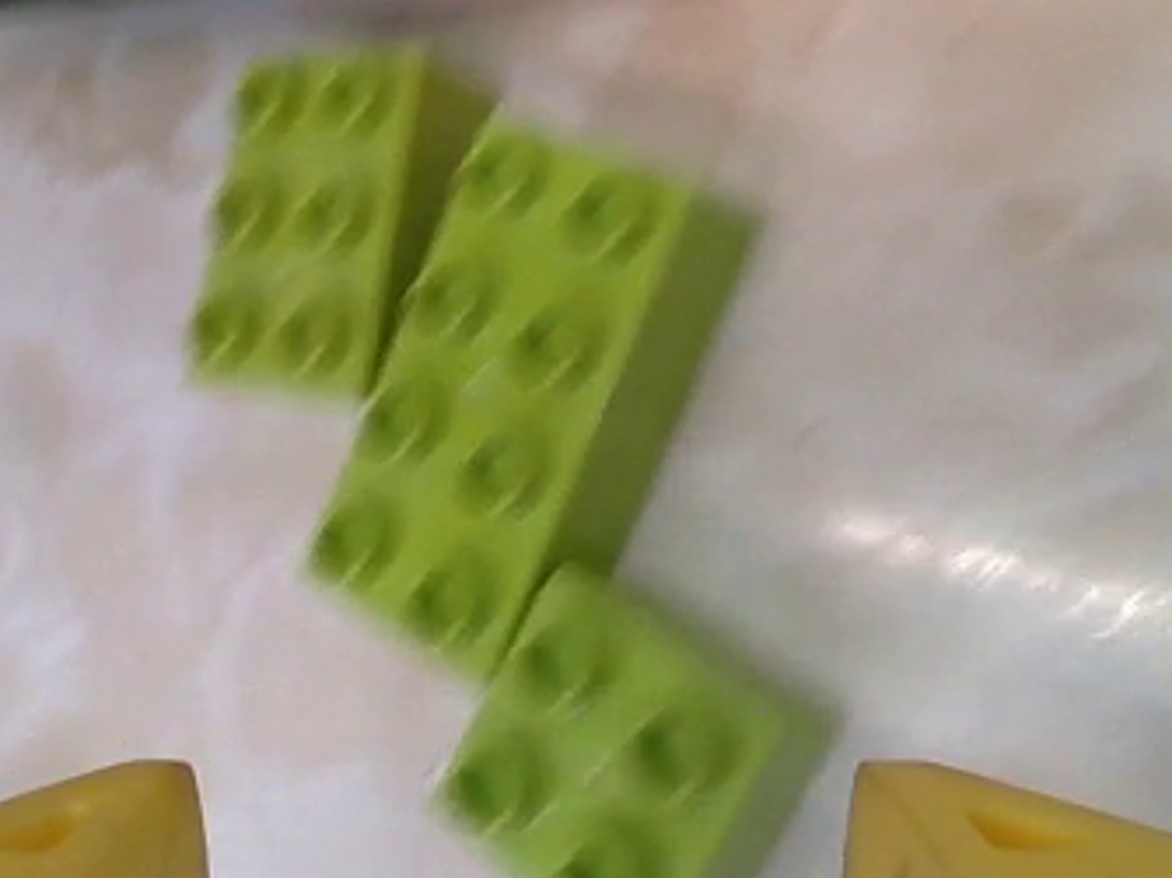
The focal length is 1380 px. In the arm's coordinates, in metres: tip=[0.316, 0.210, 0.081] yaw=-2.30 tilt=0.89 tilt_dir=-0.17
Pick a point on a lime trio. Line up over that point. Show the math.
Lime trio: at (519, 376)
Going straight down, the gripper lands at: (878, 774)
Offset right in the image ≈ -0.031 m
Offset up in the image ≈ 0.045 m
Image right, in the arm's axes = (cos(yaw), sin(yaw)) = (cos(-2.30), sin(-2.30)) = (-0.666, -0.746)
Image up, in the arm's axes = (-sin(yaw), cos(yaw)) = (0.746, -0.666)
Move = offset right × image right + offset up × image up = -0.031 × (-0.666, -0.746) + 0.045 × (0.746, -0.666) = (0.054, -0.007) m
Target = tip + move = (0.316, 0.210) + (0.054, -0.007) = (0.370, 0.203) m
Distance to move = √(0.054² + (-0.007)²) = 0.054 m
Already lined up (within 0.02 m)? 0.054 ≥ 0.02, so no
